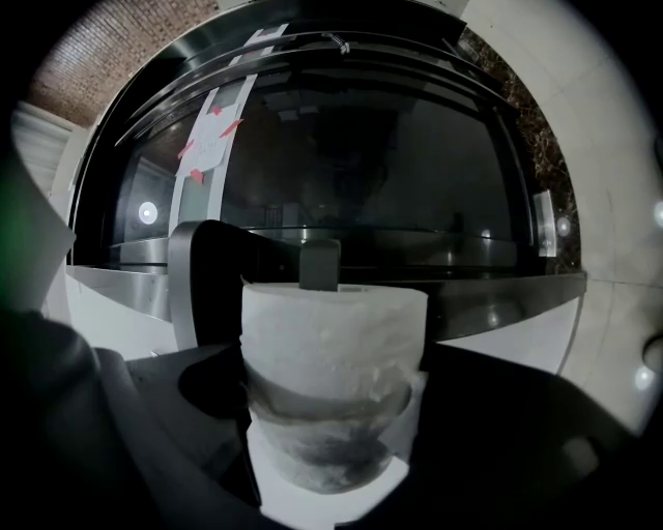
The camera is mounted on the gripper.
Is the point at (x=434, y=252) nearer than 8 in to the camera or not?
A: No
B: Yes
A
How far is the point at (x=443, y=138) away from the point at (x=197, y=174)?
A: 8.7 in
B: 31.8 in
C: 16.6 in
B
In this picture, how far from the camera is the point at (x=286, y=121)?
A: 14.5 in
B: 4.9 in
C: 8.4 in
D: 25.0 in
A
